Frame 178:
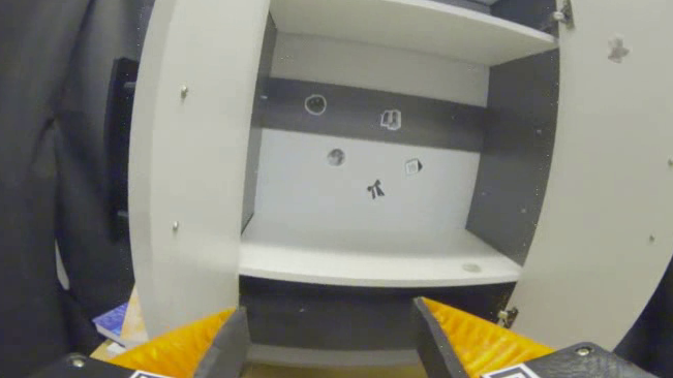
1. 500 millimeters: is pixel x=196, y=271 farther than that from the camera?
Nope.
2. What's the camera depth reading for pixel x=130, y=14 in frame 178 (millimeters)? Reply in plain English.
Looking through the camera, pixel x=130, y=14 in frame 178 is about 757 millimeters away.
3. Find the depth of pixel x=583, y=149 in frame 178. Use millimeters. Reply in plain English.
The camera's distance to pixel x=583, y=149 in frame 178 comes out to 392 millimeters.
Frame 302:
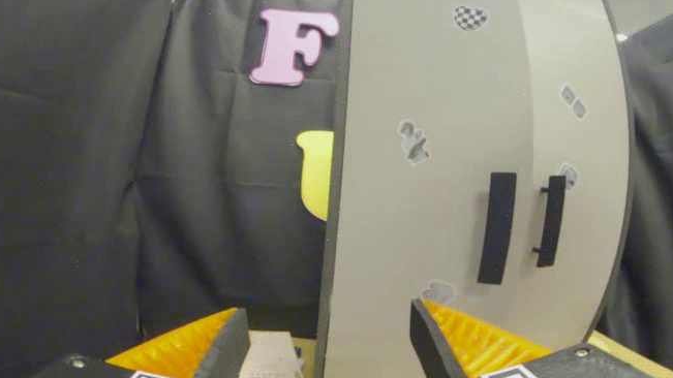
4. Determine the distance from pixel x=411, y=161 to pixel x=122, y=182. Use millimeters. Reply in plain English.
The 3D distance between pixel x=411, y=161 and pixel x=122, y=182 comes to 836 millimeters.
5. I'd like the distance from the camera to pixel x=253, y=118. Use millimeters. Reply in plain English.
In this image, the depth of pixel x=253, y=118 is roughly 1033 millimeters.
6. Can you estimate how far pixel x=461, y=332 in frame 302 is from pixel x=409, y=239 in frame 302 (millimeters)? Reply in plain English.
Straight-line distance, pixel x=409, y=239 in frame 302 to pixel x=461, y=332 in frame 302: 326 millimeters.
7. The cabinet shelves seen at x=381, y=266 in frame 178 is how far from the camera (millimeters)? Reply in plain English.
In camera coordinates, the cabinet shelves seen at x=381, y=266 in frame 178 has a depth of 543 millimeters.
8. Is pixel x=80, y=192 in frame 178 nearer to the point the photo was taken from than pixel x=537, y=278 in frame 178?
Nope.
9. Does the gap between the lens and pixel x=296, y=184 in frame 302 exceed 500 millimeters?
Yep.
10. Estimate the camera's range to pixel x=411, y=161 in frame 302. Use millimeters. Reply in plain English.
The estimated depth of pixel x=411, y=161 in frame 302 from the camera is 431 millimeters.
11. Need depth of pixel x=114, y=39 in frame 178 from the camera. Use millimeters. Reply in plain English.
From the lens, pixel x=114, y=39 in frame 178 is about 750 millimeters away.
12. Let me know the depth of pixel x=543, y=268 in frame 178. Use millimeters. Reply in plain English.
Pixel x=543, y=268 in frame 178 has a depth from the camera of 454 millimeters.
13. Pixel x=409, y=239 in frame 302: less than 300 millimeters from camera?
Nope.
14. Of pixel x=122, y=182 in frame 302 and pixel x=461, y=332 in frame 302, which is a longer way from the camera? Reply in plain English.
Of pixel x=122, y=182 in frame 302 and pixel x=461, y=332 in frame 302, the one with the larger depth is pixel x=122, y=182 in frame 302.
